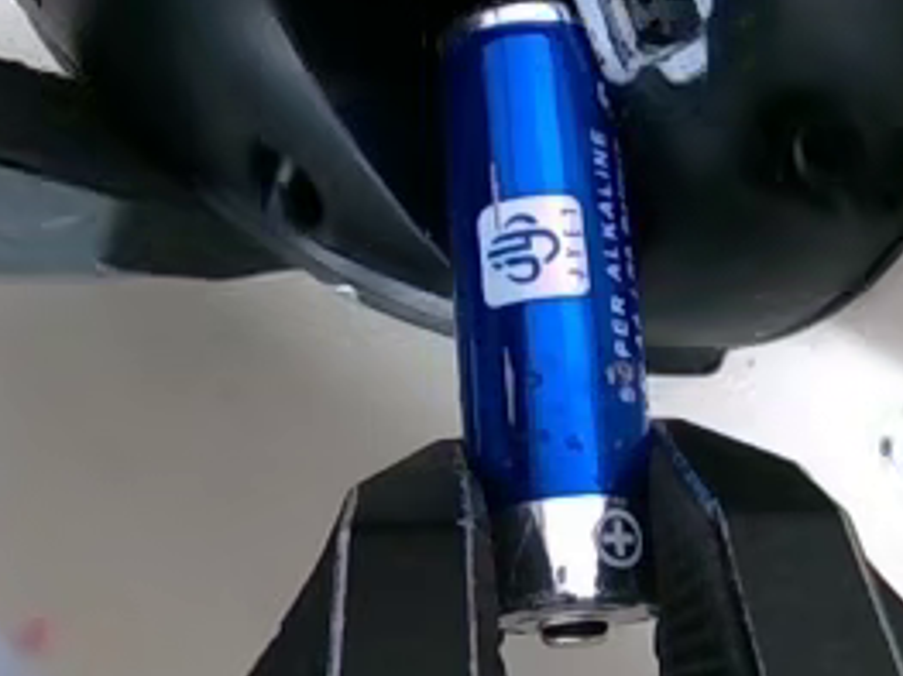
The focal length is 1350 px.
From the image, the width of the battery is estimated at 0.5 inches.
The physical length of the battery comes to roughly 1.9 inches.
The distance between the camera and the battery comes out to 3.8 inches.
